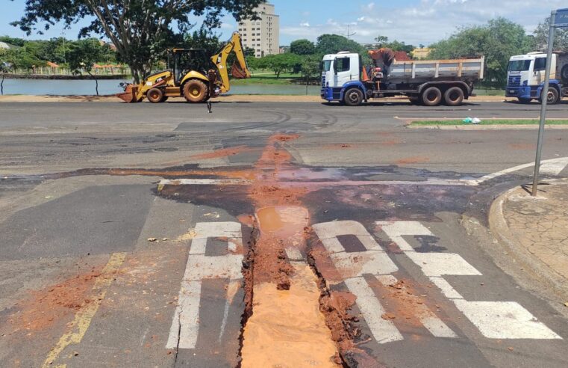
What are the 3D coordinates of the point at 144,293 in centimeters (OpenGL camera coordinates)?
(-135, -106, -459)

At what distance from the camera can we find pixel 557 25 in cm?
698

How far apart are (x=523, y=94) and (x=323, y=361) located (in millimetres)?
28766

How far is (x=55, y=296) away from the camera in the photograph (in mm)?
4543

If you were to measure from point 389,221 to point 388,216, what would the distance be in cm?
24

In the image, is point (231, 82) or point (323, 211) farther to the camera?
point (231, 82)

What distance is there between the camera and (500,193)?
8500 millimetres

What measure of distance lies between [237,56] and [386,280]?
80.2 ft

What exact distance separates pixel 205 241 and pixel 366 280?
2.12m

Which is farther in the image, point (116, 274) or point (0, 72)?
point (0, 72)

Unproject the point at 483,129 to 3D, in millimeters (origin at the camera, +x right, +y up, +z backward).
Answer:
(6829, 1880, -16219)

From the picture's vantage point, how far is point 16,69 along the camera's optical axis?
64.9m

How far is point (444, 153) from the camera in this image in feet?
39.9

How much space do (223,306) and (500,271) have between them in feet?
10.3

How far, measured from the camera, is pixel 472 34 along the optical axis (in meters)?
53.9

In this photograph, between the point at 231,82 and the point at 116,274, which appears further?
the point at 231,82

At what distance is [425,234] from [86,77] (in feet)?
178

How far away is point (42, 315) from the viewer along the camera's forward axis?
13.7ft

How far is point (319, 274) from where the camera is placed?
5.19m

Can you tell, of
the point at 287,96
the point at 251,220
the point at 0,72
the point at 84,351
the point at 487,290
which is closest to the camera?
the point at 84,351

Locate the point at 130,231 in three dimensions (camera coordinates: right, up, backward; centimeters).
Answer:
(-205, -63, -634)

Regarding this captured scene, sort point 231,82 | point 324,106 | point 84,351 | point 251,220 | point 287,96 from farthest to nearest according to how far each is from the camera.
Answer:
point 231,82, point 287,96, point 324,106, point 251,220, point 84,351

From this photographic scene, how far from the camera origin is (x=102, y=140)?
1377 cm
